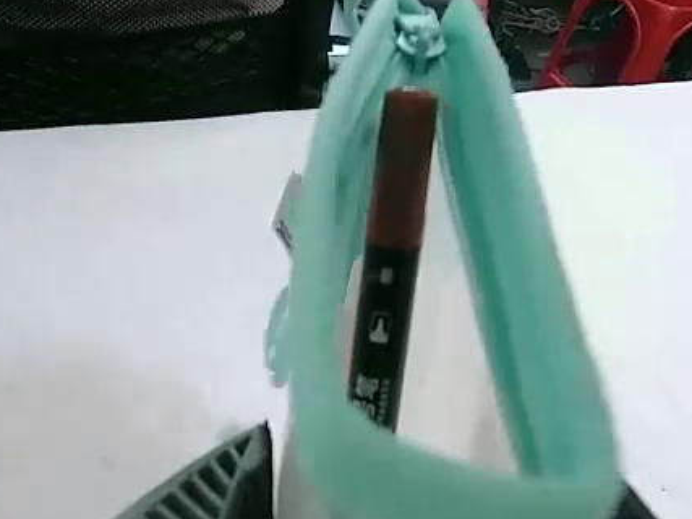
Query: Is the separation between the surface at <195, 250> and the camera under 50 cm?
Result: Yep.
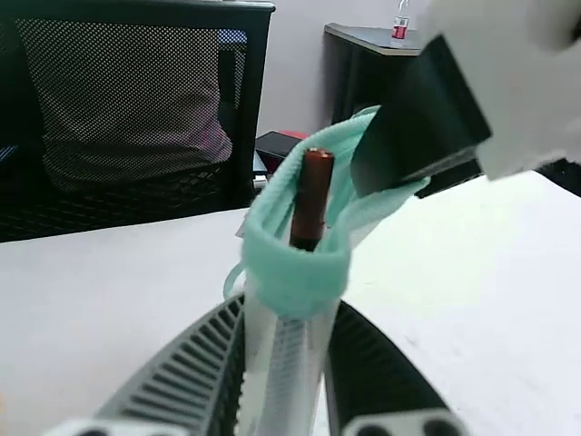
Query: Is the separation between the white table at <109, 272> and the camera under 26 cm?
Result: Nope.
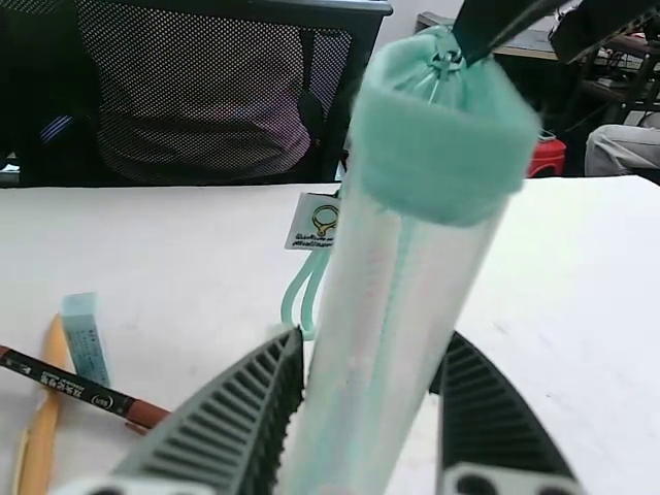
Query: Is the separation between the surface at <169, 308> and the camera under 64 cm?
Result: Yep.
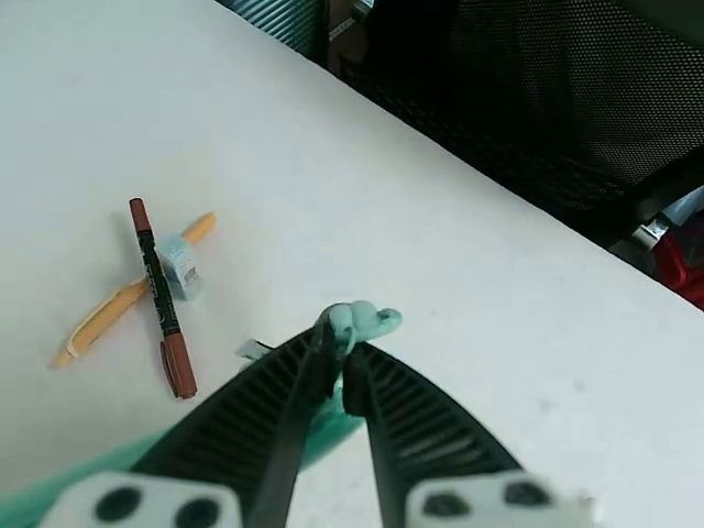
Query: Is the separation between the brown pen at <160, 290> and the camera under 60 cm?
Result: Yep.
